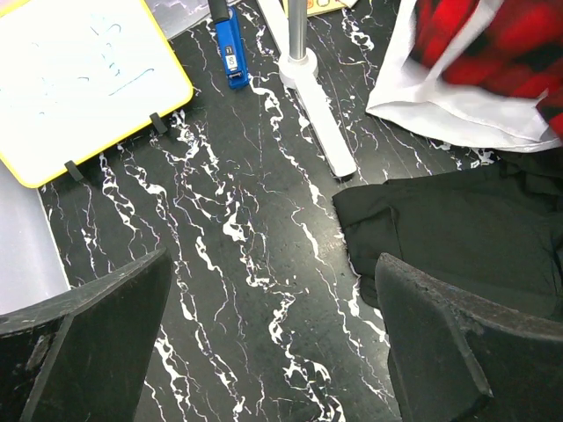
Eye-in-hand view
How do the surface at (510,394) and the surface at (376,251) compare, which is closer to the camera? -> surface at (510,394)
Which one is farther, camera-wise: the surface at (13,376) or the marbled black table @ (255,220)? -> marbled black table @ (255,220)
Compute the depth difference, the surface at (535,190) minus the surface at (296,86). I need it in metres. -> -0.089
